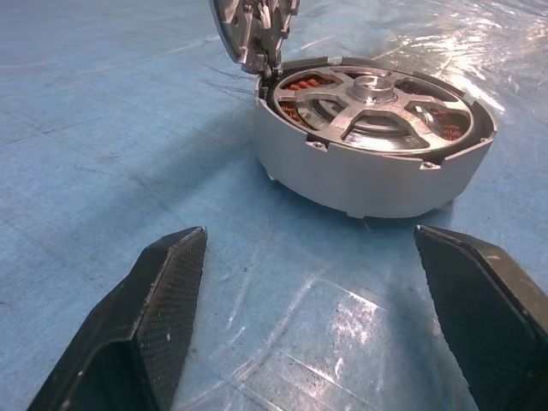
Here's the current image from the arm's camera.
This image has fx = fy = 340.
depth to the spoked rotor @ [377, 93]:
0.128 metres
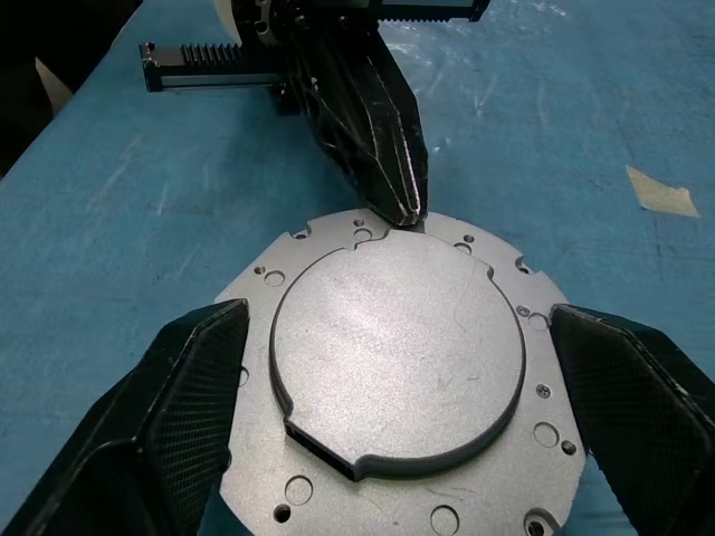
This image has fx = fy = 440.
depth to point [599, 207]:
0.172 metres
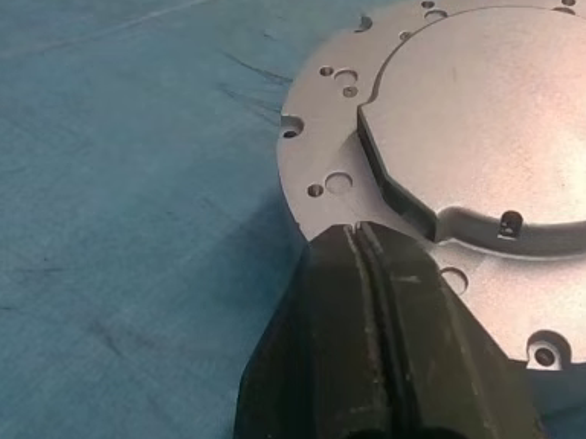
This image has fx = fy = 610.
depth to the motor housing @ [518, 148]:
0.112 metres
